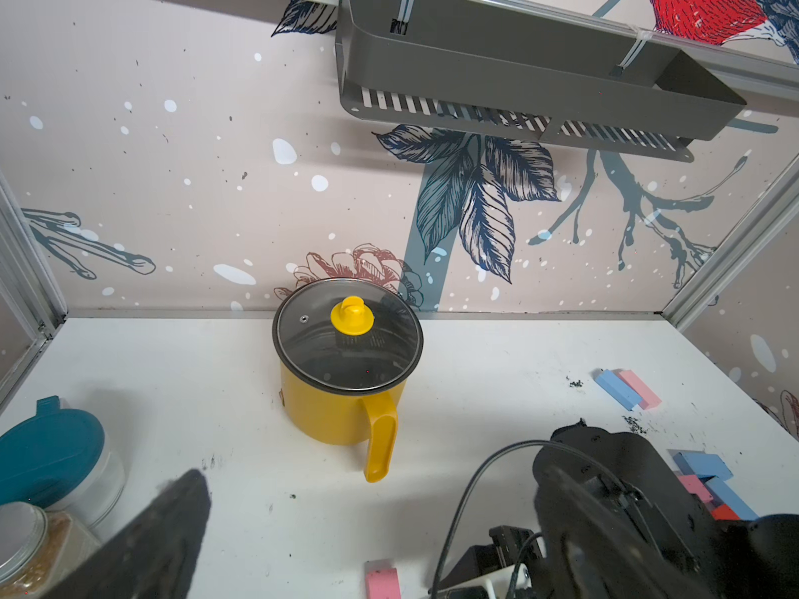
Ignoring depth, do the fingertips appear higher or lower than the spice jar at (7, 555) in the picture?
In the picture, the fingertips appear higher than the spice jar at (7, 555).

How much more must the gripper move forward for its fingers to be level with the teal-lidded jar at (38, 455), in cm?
It's 13.1 cm.

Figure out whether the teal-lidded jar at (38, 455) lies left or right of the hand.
That's left.

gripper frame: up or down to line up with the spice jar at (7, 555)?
For pointing at the spice jar at (7, 555), the required vertical shift in the gripper's own frame is down.

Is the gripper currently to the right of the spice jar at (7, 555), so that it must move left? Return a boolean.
True

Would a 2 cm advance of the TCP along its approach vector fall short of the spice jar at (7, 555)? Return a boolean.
True

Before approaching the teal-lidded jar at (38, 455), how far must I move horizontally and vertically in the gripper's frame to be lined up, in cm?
Shift 27.8 cm to the left and 15.3 cm down.

